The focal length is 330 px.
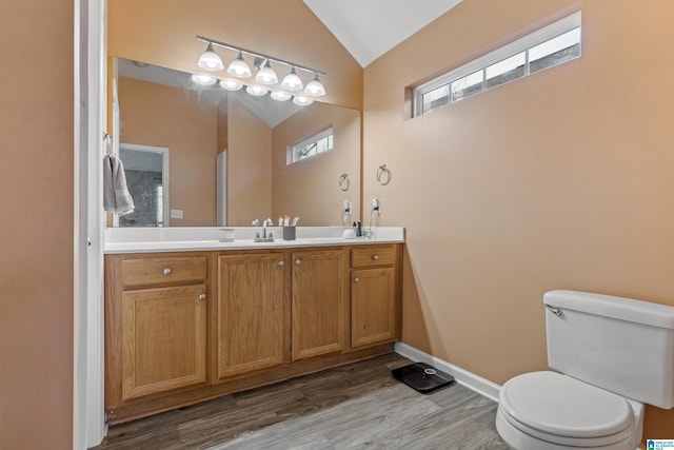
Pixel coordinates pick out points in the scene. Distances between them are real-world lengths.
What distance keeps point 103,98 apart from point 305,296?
1.57 metres

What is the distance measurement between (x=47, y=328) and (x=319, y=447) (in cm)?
128

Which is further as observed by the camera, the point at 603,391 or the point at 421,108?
the point at 421,108

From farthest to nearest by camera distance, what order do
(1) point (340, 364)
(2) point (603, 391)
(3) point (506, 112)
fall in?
(1) point (340, 364)
(3) point (506, 112)
(2) point (603, 391)

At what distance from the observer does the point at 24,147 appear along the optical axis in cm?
60

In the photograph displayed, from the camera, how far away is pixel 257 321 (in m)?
1.95

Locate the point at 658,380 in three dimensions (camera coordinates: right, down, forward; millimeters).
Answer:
(1141, 553, 1175)

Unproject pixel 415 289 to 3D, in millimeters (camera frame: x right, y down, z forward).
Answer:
(581, 476, 2455)

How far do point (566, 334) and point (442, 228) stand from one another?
3.12 ft

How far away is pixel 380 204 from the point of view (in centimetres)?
275

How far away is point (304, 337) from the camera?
213cm

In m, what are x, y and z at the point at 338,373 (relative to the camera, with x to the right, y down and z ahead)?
(0.01, 1.00, 2.23)

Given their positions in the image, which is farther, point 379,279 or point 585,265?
point 379,279

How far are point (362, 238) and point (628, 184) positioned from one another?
64.6 inches

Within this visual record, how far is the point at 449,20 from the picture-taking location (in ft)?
7.11

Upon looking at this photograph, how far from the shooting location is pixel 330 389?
79.5 inches

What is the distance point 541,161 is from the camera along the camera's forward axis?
169 centimetres

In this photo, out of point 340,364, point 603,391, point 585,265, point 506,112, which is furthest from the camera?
point 340,364

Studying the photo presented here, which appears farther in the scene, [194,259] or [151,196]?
[151,196]

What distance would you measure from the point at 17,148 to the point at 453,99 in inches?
91.3

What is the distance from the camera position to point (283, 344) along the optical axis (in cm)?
205

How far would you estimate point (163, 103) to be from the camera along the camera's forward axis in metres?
2.19

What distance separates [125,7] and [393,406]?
2.82 metres
